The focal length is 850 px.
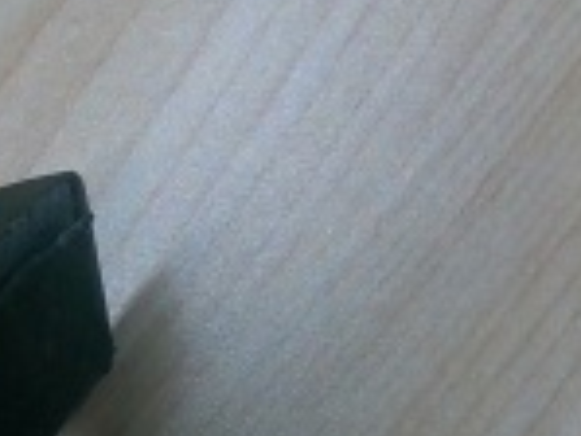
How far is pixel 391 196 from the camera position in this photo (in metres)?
0.105

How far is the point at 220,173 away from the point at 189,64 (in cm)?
1.7

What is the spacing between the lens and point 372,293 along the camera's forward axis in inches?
3.96

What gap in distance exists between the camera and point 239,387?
0.100 meters

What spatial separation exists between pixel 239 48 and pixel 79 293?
0.147 ft

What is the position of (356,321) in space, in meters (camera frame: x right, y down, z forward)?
(0.008, 0.012, 0.100)

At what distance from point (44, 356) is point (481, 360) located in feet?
0.151

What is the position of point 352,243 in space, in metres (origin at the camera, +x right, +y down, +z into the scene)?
(0.008, 0.003, 0.103)

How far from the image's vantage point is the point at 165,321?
0.104 m

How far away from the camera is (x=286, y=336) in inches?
3.97

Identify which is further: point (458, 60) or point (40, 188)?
point (458, 60)

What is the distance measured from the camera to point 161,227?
0.109 m

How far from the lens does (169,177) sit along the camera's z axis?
11.1 centimetres

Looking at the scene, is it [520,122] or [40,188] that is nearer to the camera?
[40,188]

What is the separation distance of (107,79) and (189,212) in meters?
0.023

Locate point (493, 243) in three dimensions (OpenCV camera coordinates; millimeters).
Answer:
(24, 3, 100)

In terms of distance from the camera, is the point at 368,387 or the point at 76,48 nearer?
the point at 368,387

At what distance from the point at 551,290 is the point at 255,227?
37mm

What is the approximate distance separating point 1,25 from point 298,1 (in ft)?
0.132

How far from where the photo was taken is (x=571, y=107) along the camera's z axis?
0.344 feet

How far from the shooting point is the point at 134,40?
120mm
